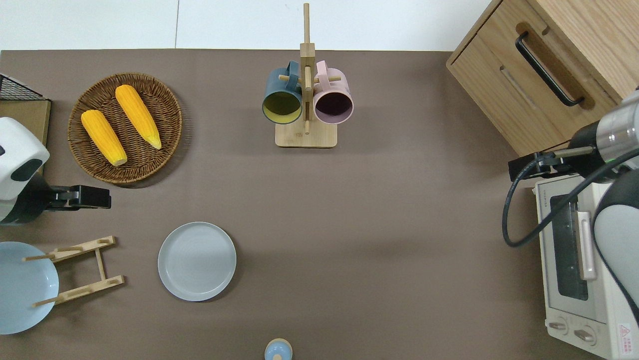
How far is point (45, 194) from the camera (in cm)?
44.2
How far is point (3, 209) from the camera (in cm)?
38.3
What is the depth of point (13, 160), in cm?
37.2
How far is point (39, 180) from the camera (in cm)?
44.0
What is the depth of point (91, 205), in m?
0.487
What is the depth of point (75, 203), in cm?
46.1
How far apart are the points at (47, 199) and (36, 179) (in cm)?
2.8
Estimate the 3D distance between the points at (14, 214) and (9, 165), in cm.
7.5
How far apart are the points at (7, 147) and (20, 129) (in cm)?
2.5
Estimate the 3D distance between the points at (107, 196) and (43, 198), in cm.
8.3
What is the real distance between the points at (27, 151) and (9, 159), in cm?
1.8
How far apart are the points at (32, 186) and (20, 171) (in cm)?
5.5
